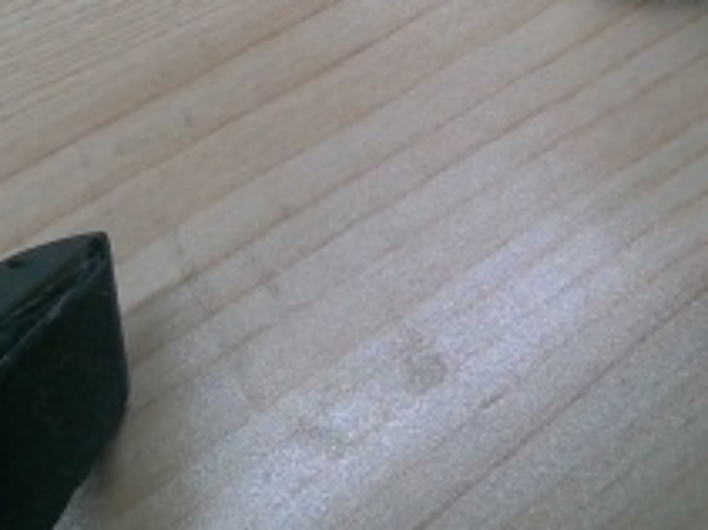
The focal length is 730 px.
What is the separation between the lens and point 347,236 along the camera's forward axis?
0.110 m

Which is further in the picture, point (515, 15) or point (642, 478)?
point (515, 15)

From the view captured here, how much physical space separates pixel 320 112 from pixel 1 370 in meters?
0.067

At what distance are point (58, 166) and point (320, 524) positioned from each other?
6.9cm

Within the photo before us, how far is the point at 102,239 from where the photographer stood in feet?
0.275

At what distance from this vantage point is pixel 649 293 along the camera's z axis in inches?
4.05

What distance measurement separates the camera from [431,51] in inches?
4.78

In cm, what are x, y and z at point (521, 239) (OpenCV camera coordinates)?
(2.5, -0.4, 10.8)

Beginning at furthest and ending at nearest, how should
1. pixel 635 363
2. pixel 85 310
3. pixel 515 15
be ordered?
1. pixel 515 15
2. pixel 635 363
3. pixel 85 310

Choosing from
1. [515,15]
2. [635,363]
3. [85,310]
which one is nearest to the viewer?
[85,310]

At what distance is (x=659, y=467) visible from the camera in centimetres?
9.4

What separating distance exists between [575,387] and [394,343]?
26 mm

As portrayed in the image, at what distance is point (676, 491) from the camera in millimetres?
93

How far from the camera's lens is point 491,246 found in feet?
0.353

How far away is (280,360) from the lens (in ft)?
0.340

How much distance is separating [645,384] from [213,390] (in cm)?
5.9

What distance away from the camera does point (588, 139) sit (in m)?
0.113

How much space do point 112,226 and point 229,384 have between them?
3.2cm

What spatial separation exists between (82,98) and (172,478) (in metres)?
0.064

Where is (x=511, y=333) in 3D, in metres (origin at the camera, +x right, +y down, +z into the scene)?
(0.022, 0.010, 0.102)

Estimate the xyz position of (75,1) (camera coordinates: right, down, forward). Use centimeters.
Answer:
(-5.0, -4.7, 13.0)

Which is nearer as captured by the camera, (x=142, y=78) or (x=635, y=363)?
(x=635, y=363)

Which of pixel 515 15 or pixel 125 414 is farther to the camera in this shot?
pixel 515 15
